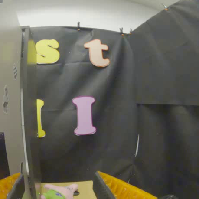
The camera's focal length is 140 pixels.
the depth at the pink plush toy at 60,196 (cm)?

56.3 centimetres

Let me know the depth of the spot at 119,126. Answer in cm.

117.1 centimetres

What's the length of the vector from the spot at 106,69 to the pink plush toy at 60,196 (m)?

1.093 metres

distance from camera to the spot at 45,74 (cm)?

103.6 centimetres

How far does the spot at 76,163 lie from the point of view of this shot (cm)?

105.1 centimetres

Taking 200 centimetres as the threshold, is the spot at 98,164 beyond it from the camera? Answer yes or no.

no

